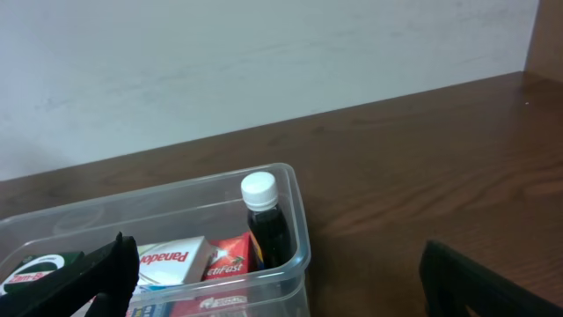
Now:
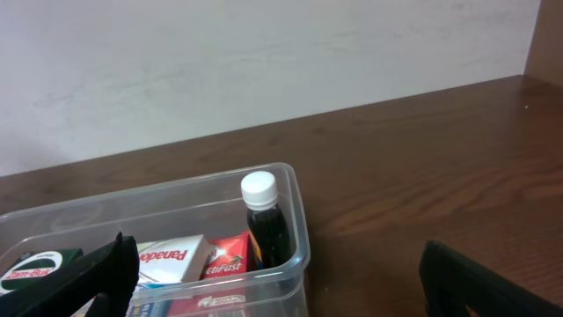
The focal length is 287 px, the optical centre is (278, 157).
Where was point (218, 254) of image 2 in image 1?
[219, 256]
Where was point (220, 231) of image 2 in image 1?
[221, 232]
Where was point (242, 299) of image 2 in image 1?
[243, 300]
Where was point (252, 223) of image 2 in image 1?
[253, 223]
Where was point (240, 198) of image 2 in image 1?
[241, 199]
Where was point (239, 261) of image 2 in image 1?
[240, 262]
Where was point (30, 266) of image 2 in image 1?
[32, 269]
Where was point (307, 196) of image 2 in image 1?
[308, 196]
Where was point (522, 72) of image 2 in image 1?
[522, 69]
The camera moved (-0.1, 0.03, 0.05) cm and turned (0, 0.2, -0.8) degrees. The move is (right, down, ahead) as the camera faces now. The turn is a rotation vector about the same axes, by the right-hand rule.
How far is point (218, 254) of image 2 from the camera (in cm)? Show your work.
Same point in image 1: (219, 256)
Lens distortion: small
With the camera's turn undone = (219, 256) rotated by (0, -0.2, 0.8) degrees = (217, 255)
Shift in x = 217 - 218 = -1 px, too small to triangulate
Depth ≈ 26.0 cm
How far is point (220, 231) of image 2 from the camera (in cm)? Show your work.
Same point in image 1: (221, 232)
Lens distortion: small
With the camera's turn undone = (221, 232) rotated by (0, -0.2, 0.8) degrees = (219, 231)
Shift in x = 219 - 220 = -1 px, too small to triangulate
Depth ≈ 30.3 cm
